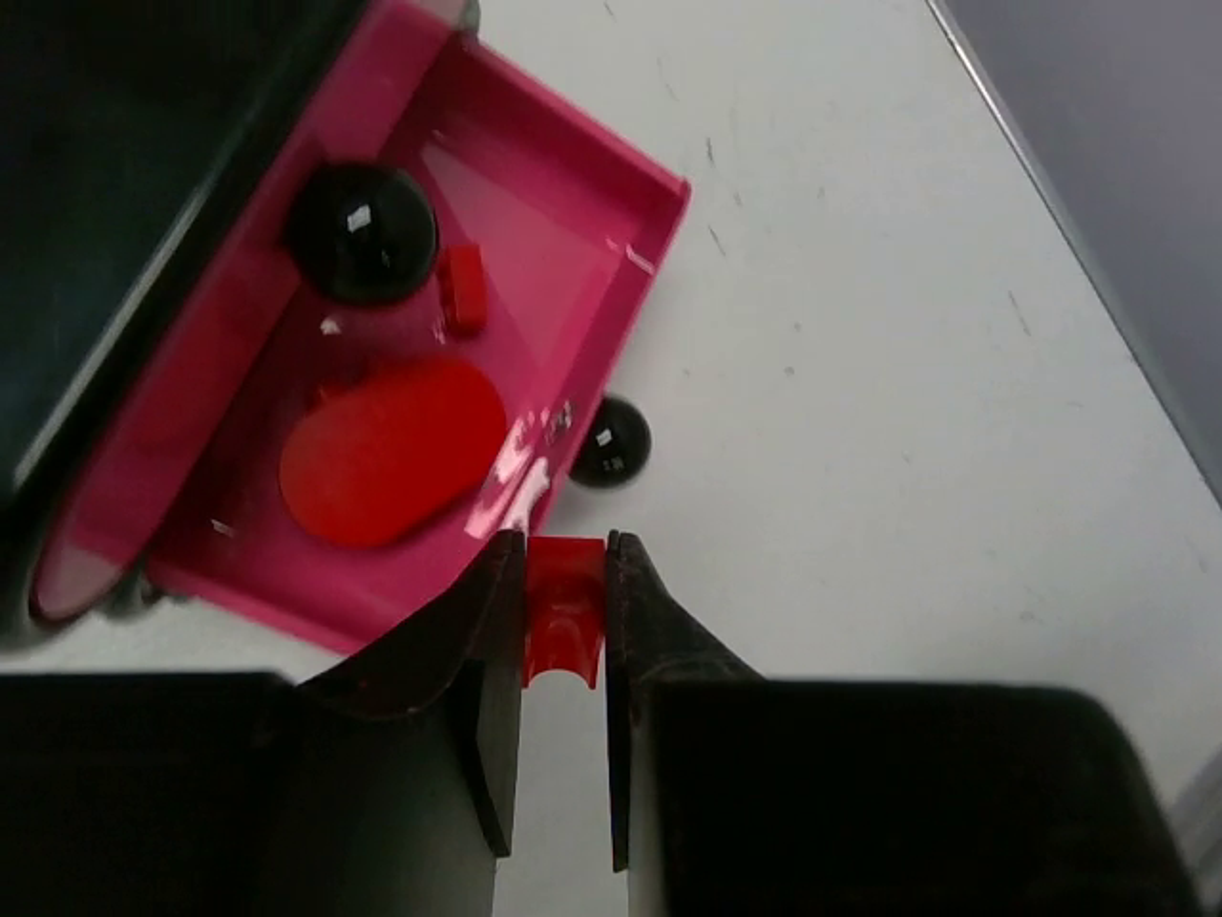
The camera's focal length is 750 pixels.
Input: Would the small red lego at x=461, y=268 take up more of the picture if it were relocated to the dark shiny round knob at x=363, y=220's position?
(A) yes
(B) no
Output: (A)
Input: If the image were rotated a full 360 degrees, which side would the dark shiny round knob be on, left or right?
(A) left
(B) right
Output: (A)
